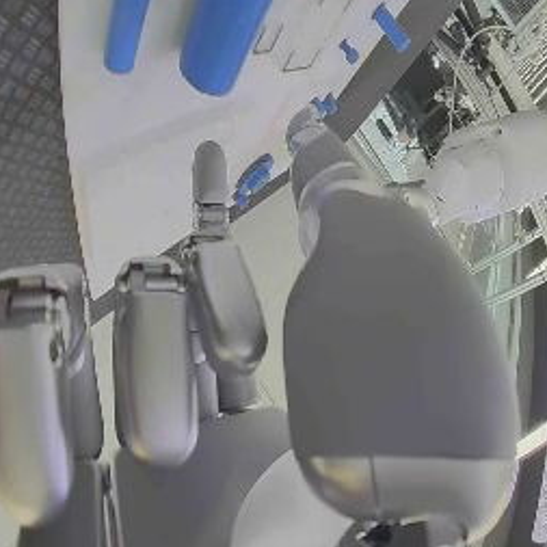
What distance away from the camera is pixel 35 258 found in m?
0.17

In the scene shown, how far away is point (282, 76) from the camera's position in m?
0.23

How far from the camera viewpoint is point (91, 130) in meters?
0.13

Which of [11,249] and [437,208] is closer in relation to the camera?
[11,249]

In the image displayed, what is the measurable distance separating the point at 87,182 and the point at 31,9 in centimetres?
10.3

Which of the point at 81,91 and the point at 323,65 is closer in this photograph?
the point at 81,91

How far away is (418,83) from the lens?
1575 mm

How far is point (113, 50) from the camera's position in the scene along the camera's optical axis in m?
0.09

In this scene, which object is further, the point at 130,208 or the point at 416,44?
the point at 416,44

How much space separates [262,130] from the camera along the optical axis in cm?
30.5

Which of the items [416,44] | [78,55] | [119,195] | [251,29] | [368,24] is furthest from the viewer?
[416,44]

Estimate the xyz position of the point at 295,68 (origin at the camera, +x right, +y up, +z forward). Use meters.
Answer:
(0.020, 0.139, 0.221)

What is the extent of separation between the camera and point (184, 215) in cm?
33.3

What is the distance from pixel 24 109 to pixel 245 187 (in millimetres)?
304

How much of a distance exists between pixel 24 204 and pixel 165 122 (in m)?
0.10

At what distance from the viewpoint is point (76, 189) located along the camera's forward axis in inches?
5.97

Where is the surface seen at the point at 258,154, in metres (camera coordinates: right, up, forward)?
(-0.019, 0.121, 0.356)

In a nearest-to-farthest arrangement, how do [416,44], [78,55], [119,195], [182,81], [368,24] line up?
1. [78,55]
2. [182,81]
3. [119,195]
4. [368,24]
5. [416,44]

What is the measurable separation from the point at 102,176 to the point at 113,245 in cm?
10.3

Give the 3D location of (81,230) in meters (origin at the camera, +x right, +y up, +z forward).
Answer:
(-0.147, 0.024, 0.191)

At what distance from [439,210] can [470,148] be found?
0.09 m

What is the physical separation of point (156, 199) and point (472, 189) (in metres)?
0.38

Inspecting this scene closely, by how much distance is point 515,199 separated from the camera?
12.74 inches
